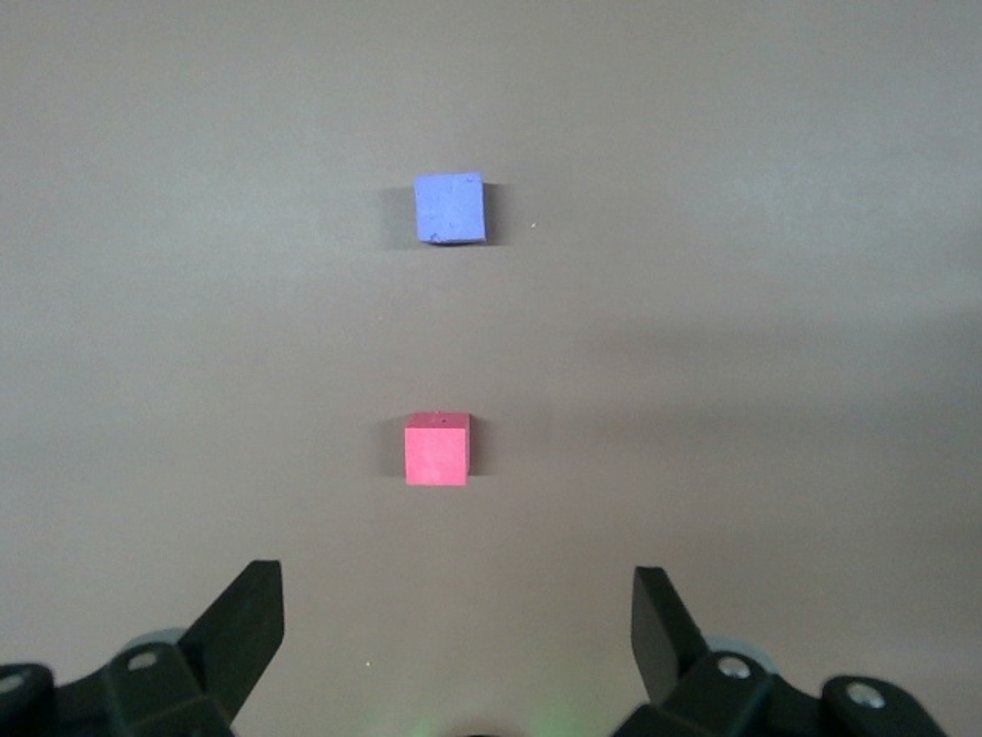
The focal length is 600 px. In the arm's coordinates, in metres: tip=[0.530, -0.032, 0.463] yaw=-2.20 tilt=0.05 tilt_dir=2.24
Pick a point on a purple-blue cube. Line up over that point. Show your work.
Purple-blue cube: at (448, 198)
Spot straight below the gripper: (492, 373)
Error right in the picture ≈ -0.036 m
Error up in the picture ≈ 0.170 m
Picture right, in the arm's axes = (cos(yaw), sin(yaw)) = (cos(-2.20), sin(-2.20)) = (-0.589, -0.808)
Picture up, in the arm's axes = (-sin(yaw), cos(yaw)) = (0.808, -0.589)
Move = error right × picture right + error up × picture up = -0.036 × (-0.589, -0.808) + 0.170 × (0.808, -0.589) = (0.159, -0.071) m
New position = tip + move = (0.530, -0.032) + (0.159, -0.071) = (0.689, -0.103) m
Length of the move = √(0.159² + (-0.071)²) = 0.174 m
Lined up to begin with (within 0.02 m)? 0.174 ≥ 0.02, so no
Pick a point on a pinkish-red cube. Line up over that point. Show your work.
Pinkish-red cube: at (438, 436)
Spot straight below the gripper: (492, 373)
Error right in the picture ≈ -0.054 m
Error up in the picture ≈ -0.054 m
Picture right, in the arm's axes = (cos(yaw), sin(yaw)) = (cos(-2.20), sin(-2.20)) = (-0.589, -0.808)
Picture up, in the arm's axes = (-sin(yaw), cos(yaw)) = (0.808, -0.589)
Move = error right × picture right + error up × picture up = -0.054 × (-0.589, -0.808) + (-0.054) × (0.808, -0.589) = (-0.012, 0.075) m
New position = tip + move = (0.530, -0.032) + (-0.012, 0.075) = (0.518, 0.043) m
Length of the move = √((-0.012)² + 0.075²) = 0.076 m
Lined up to begin with (within 0.02 m)? 0.076 ≥ 0.02, so no
